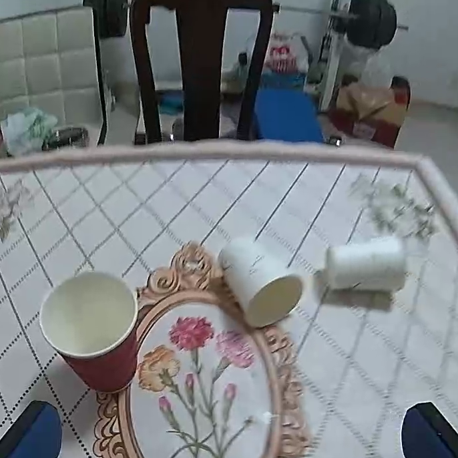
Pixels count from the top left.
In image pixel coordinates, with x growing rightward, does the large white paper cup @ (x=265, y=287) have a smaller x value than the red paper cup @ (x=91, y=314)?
no
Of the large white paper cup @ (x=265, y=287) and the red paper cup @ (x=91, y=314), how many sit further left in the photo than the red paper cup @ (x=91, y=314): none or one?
none
